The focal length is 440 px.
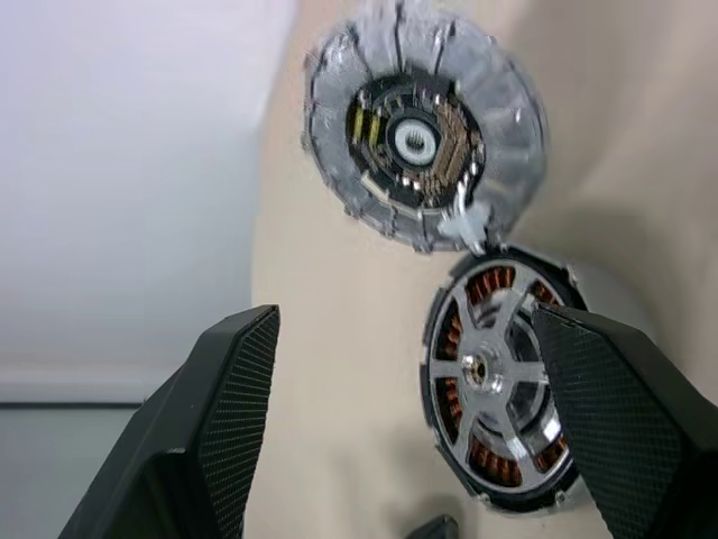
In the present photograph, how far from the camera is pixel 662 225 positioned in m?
0.134

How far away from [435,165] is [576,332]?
8.8cm

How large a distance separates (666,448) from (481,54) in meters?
0.102

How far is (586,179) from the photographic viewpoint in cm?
16.1

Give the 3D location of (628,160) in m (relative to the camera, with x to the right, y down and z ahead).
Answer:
(0.090, -0.037, 0.147)

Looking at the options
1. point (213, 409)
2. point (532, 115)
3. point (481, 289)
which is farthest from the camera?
point (481, 289)

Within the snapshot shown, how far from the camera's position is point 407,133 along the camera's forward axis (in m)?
0.154

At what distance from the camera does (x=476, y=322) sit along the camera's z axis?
17.3 centimetres

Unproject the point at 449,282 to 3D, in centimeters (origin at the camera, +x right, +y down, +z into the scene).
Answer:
(3.9, 0.5, 18.8)

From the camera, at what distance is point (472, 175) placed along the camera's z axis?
0.500 ft

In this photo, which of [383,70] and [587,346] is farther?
[383,70]

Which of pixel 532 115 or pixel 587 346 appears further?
pixel 532 115

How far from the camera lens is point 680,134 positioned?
132 mm

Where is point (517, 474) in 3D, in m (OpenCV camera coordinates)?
(0.053, 0.067, 0.145)

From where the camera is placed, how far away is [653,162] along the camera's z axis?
139 millimetres

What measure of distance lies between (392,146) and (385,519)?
0.229 meters

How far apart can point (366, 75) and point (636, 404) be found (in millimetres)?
120

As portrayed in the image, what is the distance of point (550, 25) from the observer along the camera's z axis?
0.597ft

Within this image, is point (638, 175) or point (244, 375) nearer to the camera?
point (244, 375)

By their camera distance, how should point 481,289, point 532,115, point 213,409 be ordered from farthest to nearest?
point 481,289 > point 532,115 > point 213,409

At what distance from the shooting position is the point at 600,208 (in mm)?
155

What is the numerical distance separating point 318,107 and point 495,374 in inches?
4.58
